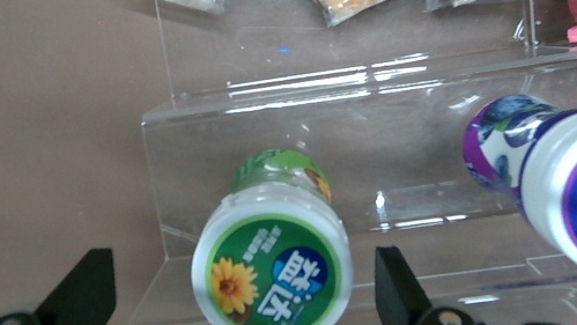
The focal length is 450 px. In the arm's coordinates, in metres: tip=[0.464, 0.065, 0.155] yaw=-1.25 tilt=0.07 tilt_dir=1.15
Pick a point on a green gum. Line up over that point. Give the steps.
Green gum: at (272, 265)
Spot straight below the gripper: (248, 252)
Offset right in the image ≈ 0.008 m
Offset up in the image ≈ -0.002 m
Image right, in the arm's axes = (cos(yaw), sin(yaw)) = (cos(-1.25), sin(-1.25)) = (0.315, -0.949)
Image up, in the arm's axes = (-sin(yaw), cos(yaw)) = (0.949, 0.315)
Move = offset right * image right + offset up * image up = 0.008 * (0.315, -0.949) + (-0.002) * (0.949, 0.315) = (0.001, -0.008) m
Target = tip + move = (0.464, 0.065) + (0.001, -0.008) = (0.465, 0.057) m
Length of the move = sqrt(0.001^2 + (-0.008)^2) = 0.008 m
Already lined up (within 0.02 m)? 0.008 < 0.02, so yes
